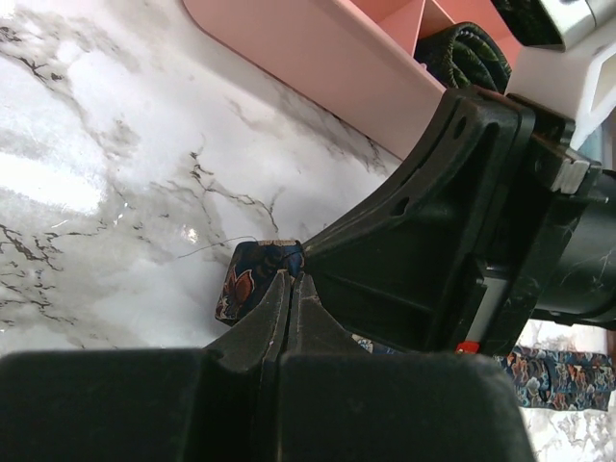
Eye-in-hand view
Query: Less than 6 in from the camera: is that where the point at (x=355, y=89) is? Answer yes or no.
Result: No
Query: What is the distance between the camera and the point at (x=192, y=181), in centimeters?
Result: 19.6
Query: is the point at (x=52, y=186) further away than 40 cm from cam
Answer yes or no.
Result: No
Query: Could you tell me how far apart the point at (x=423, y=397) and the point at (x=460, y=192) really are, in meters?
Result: 0.109
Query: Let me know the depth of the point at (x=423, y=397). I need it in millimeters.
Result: 31
